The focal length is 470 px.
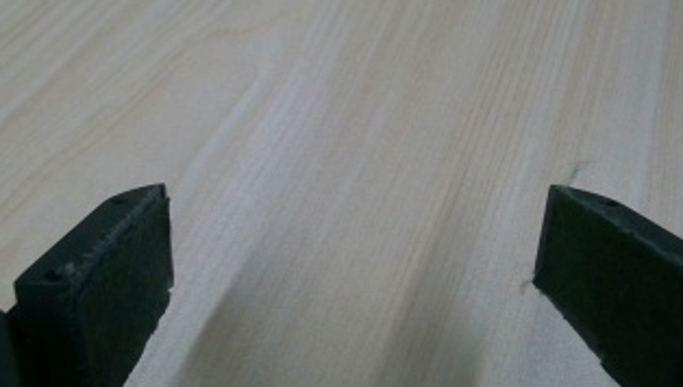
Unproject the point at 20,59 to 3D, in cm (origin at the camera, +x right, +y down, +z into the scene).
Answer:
(-10.9, -4.5, 15.2)

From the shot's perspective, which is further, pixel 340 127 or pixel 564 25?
pixel 564 25

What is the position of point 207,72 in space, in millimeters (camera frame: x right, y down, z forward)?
(-45, -40, 155)

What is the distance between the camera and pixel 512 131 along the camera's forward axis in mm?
152

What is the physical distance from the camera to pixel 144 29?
162 millimetres

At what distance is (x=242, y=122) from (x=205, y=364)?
0.235 feet

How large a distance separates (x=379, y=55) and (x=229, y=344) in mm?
106

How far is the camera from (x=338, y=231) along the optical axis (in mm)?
131

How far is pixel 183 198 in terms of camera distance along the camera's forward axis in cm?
13.2

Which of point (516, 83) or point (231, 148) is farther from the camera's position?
point (516, 83)

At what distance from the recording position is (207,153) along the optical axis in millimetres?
140

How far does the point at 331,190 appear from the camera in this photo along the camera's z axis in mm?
137

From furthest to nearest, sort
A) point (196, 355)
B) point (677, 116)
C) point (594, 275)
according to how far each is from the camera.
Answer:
point (677, 116) > point (196, 355) > point (594, 275)

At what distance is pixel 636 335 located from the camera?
0.08 meters

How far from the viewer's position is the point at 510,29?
0.17 m

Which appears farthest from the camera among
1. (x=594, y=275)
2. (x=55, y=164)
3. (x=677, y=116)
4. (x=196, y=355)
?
(x=677, y=116)

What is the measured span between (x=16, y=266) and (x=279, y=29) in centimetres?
11.1

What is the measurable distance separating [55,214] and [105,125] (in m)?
0.03

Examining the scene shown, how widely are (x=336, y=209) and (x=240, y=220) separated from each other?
0.03 metres

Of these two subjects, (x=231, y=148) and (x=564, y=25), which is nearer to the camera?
(x=231, y=148)

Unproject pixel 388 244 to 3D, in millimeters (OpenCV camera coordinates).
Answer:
(13, 14, 131)

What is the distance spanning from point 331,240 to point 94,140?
79 millimetres

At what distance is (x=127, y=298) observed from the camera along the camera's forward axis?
0.07 m
